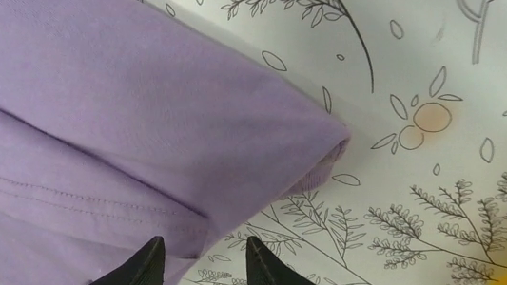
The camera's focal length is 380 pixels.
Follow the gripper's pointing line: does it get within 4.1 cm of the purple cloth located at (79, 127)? no
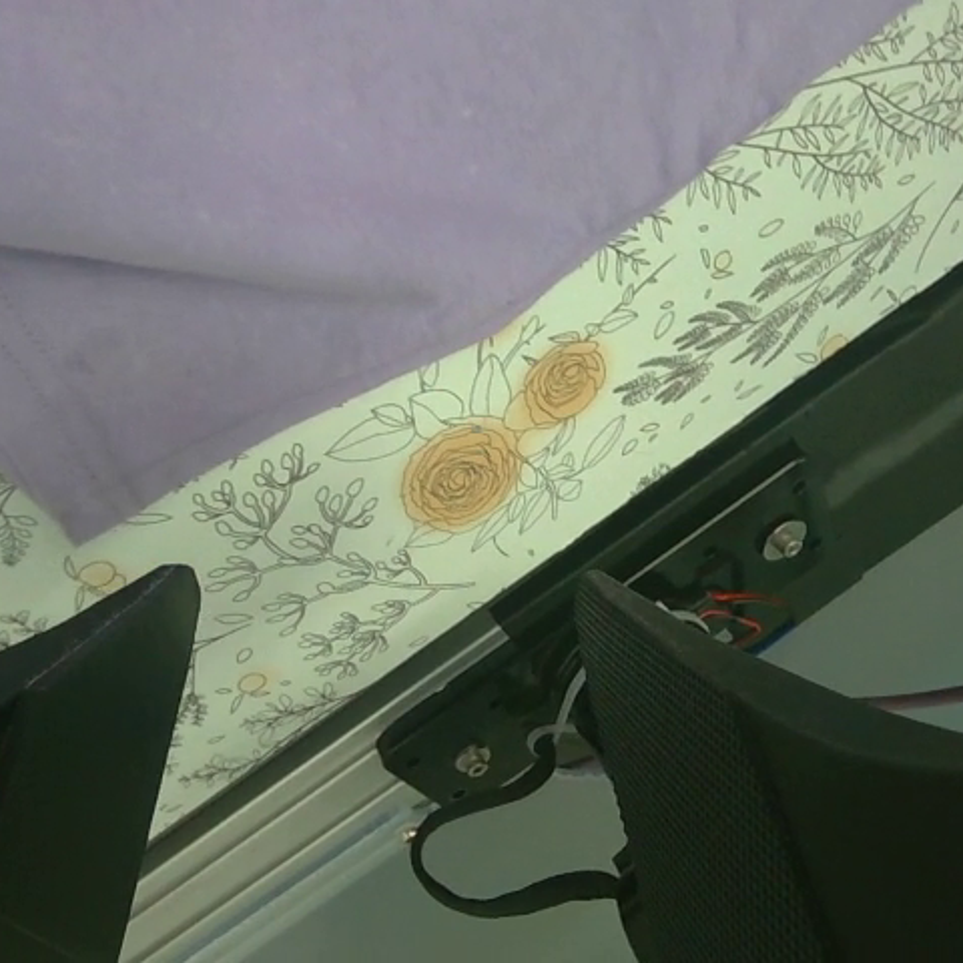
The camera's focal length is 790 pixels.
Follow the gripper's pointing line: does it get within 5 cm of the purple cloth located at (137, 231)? no
